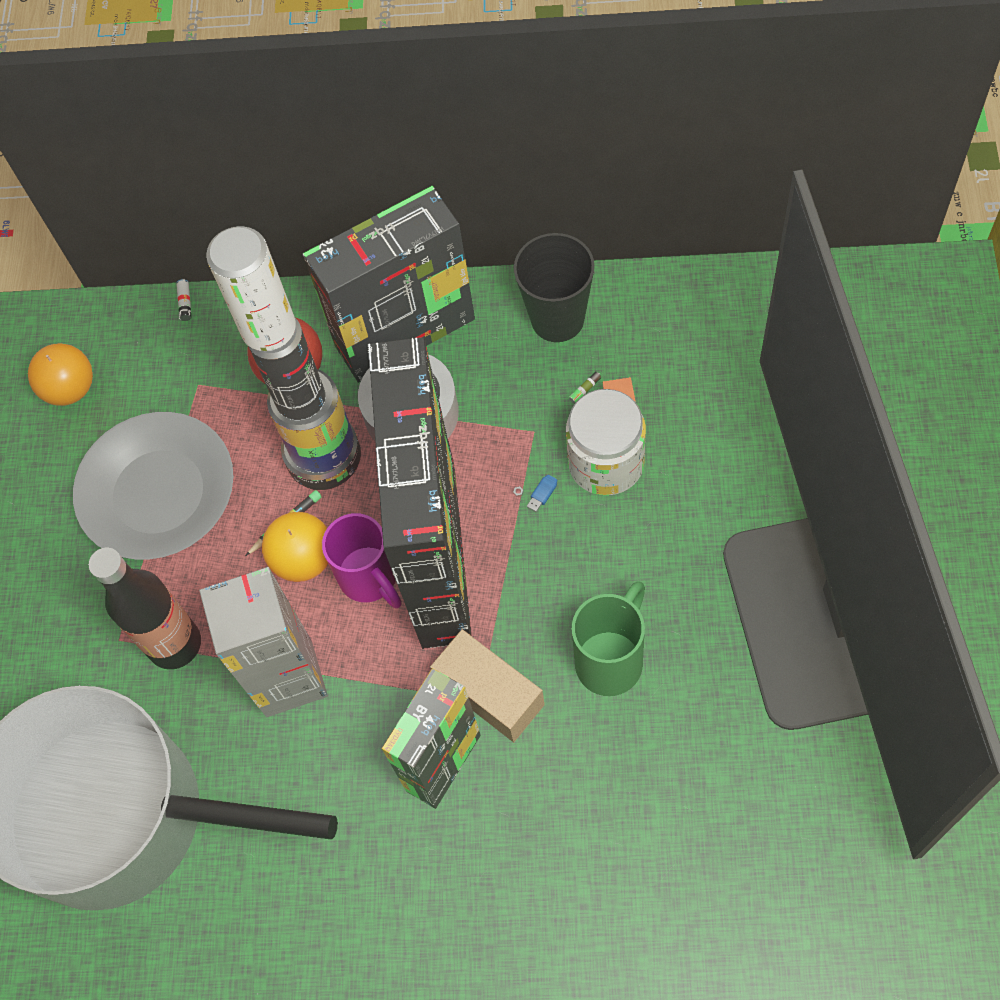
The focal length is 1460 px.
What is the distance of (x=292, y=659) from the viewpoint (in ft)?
4.59

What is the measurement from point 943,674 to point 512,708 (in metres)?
0.47

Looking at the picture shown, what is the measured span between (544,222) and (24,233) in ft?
3.95

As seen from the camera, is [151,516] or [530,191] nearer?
[151,516]

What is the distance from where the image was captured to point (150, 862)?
1391 mm

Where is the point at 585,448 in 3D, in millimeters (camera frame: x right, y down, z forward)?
(88, -53, 1508)

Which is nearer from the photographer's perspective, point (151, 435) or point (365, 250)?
point (365, 250)

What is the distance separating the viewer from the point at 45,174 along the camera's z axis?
6.136 feet

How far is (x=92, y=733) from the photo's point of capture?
1522mm

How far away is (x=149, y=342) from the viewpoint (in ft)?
5.64

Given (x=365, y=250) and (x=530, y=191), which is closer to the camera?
(x=365, y=250)

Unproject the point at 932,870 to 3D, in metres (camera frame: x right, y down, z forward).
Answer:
(0.418, 0.358, 1.407)

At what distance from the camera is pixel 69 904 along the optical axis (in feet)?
4.64

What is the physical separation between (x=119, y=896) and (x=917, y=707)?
30.43 inches

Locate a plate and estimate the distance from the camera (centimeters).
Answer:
(153, 485), 163.6 centimeters

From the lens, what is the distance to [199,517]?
1.61 metres

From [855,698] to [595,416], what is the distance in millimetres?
390

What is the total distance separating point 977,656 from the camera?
1491 mm

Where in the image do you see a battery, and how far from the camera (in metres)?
(585, 387), 1.641 metres
